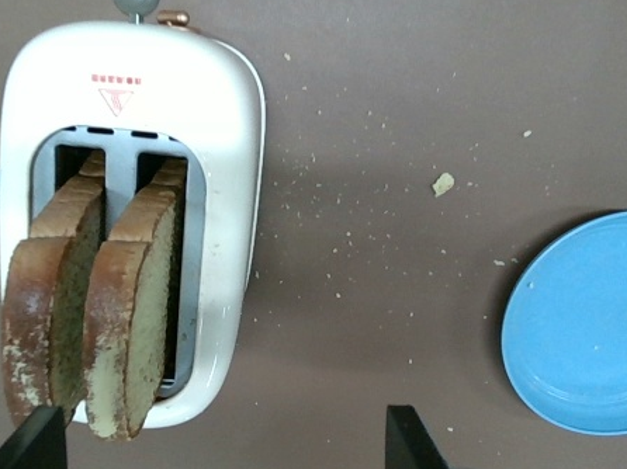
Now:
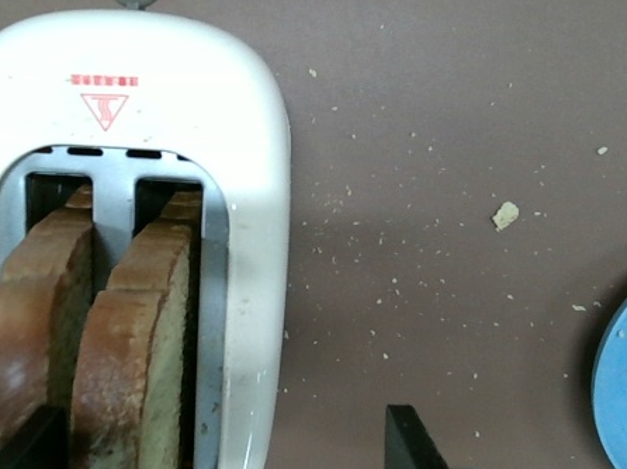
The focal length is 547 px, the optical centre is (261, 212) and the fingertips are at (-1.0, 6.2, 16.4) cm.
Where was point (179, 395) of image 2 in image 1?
[163, 317]
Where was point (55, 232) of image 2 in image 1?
[70, 200]
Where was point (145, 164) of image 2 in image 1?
[145, 142]
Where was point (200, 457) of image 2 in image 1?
[180, 357]
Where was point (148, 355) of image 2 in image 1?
[135, 287]
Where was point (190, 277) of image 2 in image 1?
[173, 229]
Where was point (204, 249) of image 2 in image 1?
[187, 207]
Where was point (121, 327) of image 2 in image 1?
[117, 267]
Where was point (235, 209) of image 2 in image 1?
[210, 178]
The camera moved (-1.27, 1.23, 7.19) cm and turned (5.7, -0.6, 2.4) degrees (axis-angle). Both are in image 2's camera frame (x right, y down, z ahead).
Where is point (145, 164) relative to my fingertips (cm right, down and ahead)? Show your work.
Same point in image 1: (145, 142)
Lens distortion: small
Without the rotation = (145, 142) rotated by (-5.7, 0.6, -2.4) degrees = (150, 202)
Shift in y = 202 - 164 = 38 px
Pixels from centre = 202 - 212 = -10 px
Depth = (focal length * move down - pixels from centre * move ahead) / shift = (547 * 1.23 - (-10) * 7.19) / 38 = (672.81 - (-71.9)) / 38 = 744.71 / 38 = 19.6 cm
Right of the camera = (x - centre x) * depth / focal length = (145 - 261) * 19.6 / 547 = -4.2 cm
Down from the camera = (y - centre y) * depth / focal length = (164 - 212) * 19.6 / 547 = -1.7 cm
Offset = (right, down, depth) - fingertips = (-4.2, -1.7, 19.6) - (-1.0, 6.2, 16.4) = (-3.2, -7.9, 3.2) cm
Would closing now pinch that exact spot? no
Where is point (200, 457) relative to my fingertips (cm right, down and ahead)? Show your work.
Same point in image 1: (180, 357)
Lens distortion: small
Without the rotation = (180, 357) rotated by (-5.7, 0.6, -2.4) degrees = (191, 420)
Shift in y = 420 - 457 = -37 px
Pixels from centre = 420 - 212 = 208 px
Depth = (focal length * move down - pixels from centre * move ahead) / shift = (547 * 1.23 - 208 * 7.19) / (-37) = (672.81 - 1495.52) / (-37) = -822.71 / (-37) = 22.2 cm
Right of the camera = (x - centre x) * depth / focal length = (200 - 261) * 22.2 / 547 = -2.5 cm
Down from the camera = (y - centre y) * depth / focal length = (457 - 212) * 22.2 / 547 = 9.9 cm
Offset = (right, down, depth) - fingertips = (-2.5, 9.9, 22.2) - (-1.0, 6.2, 16.4) = (-1.5, 3.7, 5.8) cm
Would closing now pinch that exact spot? no
